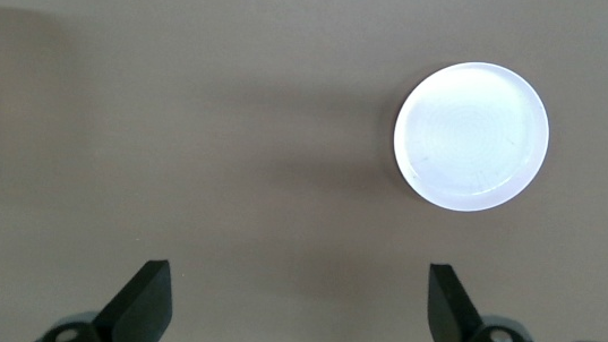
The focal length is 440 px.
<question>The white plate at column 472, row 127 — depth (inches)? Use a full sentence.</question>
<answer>The distance between the lens and the white plate at column 472, row 127 is 21.2 in.</answer>
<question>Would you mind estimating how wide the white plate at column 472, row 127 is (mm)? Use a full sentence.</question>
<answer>The physical width of the white plate at column 472, row 127 comes out to 185 mm.</answer>
